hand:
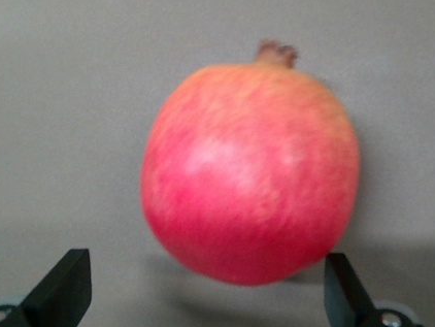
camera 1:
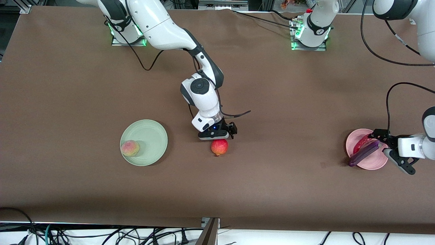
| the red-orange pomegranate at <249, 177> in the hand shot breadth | 7 centimetres |
